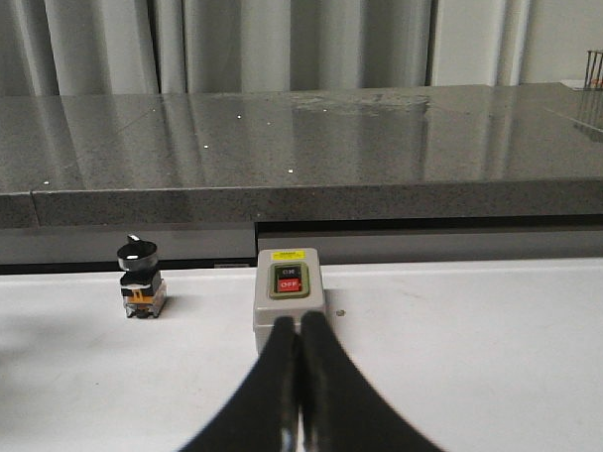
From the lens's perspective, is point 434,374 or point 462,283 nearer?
point 434,374

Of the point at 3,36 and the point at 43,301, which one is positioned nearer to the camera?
the point at 43,301

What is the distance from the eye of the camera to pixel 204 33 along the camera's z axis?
999 millimetres

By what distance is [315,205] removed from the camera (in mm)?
501

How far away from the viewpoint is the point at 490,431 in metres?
0.330

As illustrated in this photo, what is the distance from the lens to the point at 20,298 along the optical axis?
486mm

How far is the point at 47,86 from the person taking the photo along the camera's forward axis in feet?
3.412

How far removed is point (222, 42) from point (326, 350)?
3.421 ft

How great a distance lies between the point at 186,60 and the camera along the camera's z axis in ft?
3.331

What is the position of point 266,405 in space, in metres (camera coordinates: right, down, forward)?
(-0.005, 0.028, 0.076)

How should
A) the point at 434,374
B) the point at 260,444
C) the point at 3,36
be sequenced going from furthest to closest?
the point at 3,36 > the point at 434,374 > the point at 260,444

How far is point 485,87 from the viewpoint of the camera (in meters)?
1.026

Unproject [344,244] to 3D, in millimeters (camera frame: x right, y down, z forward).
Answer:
(47, 20, 536)

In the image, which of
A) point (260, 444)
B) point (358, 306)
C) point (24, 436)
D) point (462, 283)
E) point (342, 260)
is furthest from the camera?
point (342, 260)

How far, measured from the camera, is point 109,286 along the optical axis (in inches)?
19.80

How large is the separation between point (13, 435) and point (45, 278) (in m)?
0.222

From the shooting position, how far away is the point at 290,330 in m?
0.102

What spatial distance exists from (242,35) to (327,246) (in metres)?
0.688

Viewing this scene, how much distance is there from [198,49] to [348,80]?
0.323 metres

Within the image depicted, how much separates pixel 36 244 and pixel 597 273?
0.593 meters

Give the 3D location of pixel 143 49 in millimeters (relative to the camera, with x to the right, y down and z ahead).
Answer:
(-322, -360, 992)

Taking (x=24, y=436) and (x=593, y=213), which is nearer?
(x=24, y=436)
